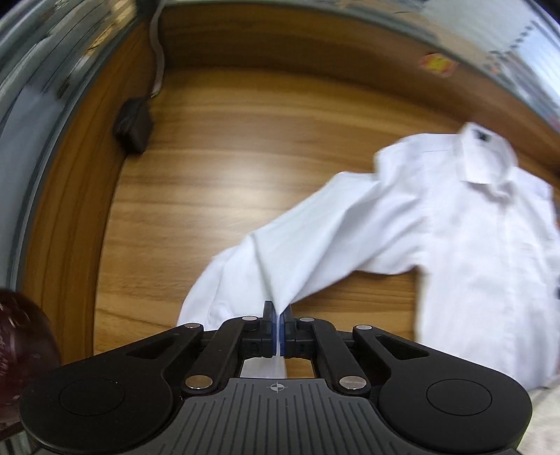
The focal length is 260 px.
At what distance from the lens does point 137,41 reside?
0.23 meters

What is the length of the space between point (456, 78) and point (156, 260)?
1.774 feet

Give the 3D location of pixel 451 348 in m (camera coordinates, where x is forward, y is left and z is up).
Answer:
(0.258, -0.219, -0.138)

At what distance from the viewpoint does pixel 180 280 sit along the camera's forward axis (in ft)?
0.84

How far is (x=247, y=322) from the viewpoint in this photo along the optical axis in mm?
97

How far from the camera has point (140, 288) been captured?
0.813 ft

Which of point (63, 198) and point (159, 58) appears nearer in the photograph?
point (63, 198)

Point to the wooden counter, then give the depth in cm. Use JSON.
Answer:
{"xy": [245, 147], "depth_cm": 30.8}

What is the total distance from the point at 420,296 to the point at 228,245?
0.23m

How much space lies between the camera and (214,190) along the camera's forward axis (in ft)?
0.94

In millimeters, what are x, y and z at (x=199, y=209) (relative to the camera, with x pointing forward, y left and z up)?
(279, 88, 33)

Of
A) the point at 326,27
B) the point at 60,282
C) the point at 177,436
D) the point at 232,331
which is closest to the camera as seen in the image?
the point at 177,436

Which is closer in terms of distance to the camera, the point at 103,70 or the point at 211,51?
the point at 103,70

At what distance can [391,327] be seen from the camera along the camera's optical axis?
0.887 ft

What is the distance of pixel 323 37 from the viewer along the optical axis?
0.29m

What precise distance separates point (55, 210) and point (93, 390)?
0.648ft

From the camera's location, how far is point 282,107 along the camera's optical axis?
0.34 m

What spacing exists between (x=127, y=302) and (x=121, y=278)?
0.090 feet
